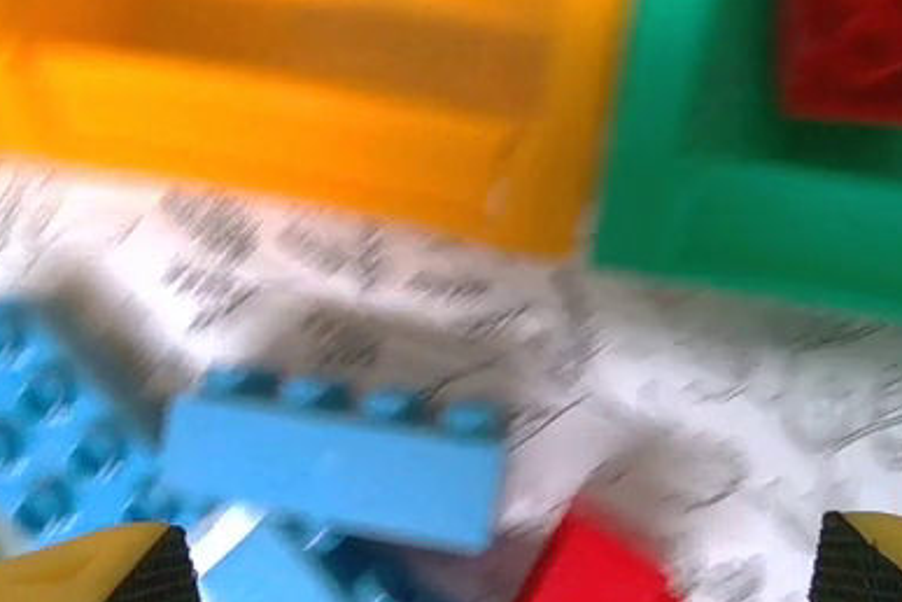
> To keep the red lego at [597, 593] from colliding with the blue brick at [371, 465], which sideways direction in the image should it not be moved, right or left?
left
> If your eyes travel down the frame, which of the blue brick at [371, 465] or the red lego at [597, 593] is the final one they meet?
the red lego
> Suppose two copies of the red lego at [597, 593] slid sideways at the same speed in opposite directions. Which way, right or left, is the one that exits the photo last going?
left
